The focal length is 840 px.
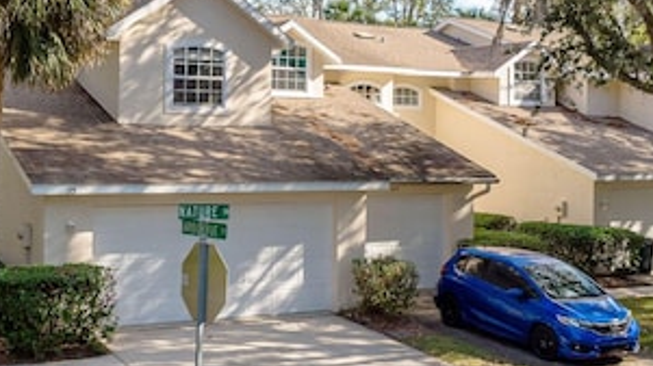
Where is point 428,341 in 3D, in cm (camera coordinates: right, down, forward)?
(180, 279, 1515)

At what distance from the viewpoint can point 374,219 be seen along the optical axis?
19105 millimetres

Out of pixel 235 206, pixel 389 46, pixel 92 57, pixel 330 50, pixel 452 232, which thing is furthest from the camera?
pixel 389 46

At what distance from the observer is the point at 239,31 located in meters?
18.8

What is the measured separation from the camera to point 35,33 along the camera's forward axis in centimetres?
1259

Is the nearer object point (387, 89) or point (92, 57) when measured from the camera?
point (92, 57)

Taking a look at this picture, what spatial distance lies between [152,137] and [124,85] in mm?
1362

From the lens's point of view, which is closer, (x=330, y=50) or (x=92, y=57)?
(x=92, y=57)

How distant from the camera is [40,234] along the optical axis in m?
15.0

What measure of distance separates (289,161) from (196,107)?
2.74 metres

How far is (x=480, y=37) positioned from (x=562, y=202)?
10.0 metres

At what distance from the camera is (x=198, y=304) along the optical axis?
7666mm

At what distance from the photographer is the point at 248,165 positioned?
1673 centimetres

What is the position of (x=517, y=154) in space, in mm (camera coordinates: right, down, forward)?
(5700, -867, 25306)

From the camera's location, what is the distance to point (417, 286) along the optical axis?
1817 cm

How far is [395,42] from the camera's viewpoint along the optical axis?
2909 cm

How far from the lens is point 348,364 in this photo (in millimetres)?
13638

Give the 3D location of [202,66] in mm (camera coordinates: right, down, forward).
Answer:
(-2767, -2622, 18506)

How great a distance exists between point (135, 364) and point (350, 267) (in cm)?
571

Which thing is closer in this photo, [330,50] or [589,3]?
[589,3]

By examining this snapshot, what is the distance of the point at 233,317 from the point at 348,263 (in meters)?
2.66

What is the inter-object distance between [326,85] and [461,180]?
7.81m

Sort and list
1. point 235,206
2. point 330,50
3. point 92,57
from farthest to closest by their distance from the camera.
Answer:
1. point 330,50
2. point 235,206
3. point 92,57
